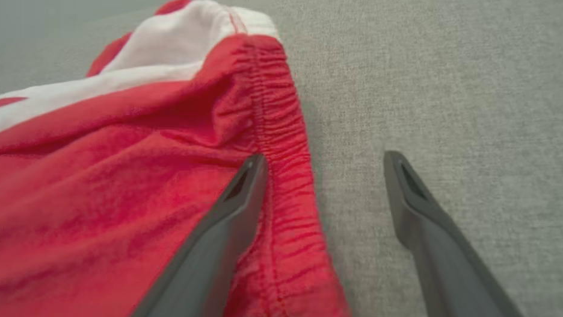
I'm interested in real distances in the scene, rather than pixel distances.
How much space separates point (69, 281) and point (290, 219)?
0.075 metres

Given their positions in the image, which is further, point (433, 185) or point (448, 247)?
point (433, 185)

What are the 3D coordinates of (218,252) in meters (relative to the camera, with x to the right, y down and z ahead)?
(-0.015, 0.023, 0.076)

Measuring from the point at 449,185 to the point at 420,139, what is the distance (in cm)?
2.2

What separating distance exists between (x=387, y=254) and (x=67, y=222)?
4.36 inches

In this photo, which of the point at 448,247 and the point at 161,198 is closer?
the point at 448,247

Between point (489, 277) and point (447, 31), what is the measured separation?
131mm

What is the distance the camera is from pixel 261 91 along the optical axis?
4.40 inches

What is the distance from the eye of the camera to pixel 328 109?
0.133m

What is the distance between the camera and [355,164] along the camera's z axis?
0.112 meters

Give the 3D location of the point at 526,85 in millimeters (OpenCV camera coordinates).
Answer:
(102, -30, 110)

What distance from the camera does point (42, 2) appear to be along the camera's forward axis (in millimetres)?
654

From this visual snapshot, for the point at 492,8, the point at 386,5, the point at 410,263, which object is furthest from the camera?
the point at 386,5

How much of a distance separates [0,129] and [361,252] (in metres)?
0.160

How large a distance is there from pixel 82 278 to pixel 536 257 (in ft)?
0.463

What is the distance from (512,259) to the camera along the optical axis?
8.0 centimetres

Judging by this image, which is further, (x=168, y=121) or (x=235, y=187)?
(x=168, y=121)

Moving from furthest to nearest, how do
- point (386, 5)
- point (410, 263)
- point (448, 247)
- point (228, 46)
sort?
point (386, 5) → point (228, 46) → point (410, 263) → point (448, 247)

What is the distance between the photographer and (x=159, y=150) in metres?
0.115

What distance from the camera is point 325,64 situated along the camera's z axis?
0.499ft

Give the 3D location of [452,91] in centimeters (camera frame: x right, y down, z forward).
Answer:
(7.4, -2.8, 11.9)

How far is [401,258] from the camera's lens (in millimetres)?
90

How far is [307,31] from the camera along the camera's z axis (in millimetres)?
177
